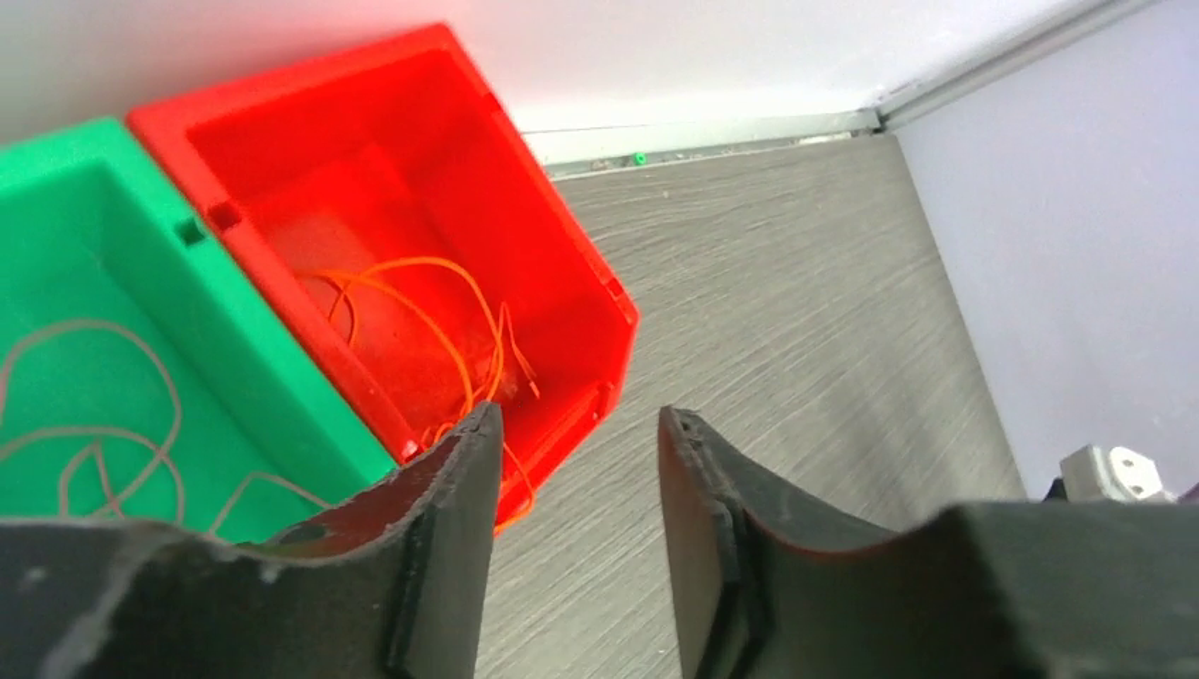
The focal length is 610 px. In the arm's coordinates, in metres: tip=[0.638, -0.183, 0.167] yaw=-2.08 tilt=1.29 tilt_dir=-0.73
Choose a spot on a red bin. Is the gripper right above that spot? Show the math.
Red bin: pixel (382, 156)
Where the gripper would land: (385, 477)
Gap right in the image ≈ -0.024 m
Gap up in the image ≈ 0.139 m
Image right, in the arm's axes = (cos(yaw), sin(yaw)) = (cos(-2.08), sin(-2.08)) = (-0.487, -0.873)
Image up, in the arm's axes = (-sin(yaw), cos(yaw)) = (0.873, -0.487)
Move = gap right * image right + gap up * image up = -0.024 * (-0.487, -0.873) + 0.139 * (0.873, -0.487) = (0.133, -0.047) m
Goal = tip + move = (0.638, -0.183) + (0.133, -0.047) = (0.771, -0.230) m
Length of the move = sqrt(0.133^2 + (-0.047)^2) = 0.141 m
Lined up (within 0.02 m)? 0.141 >= 0.02, so no
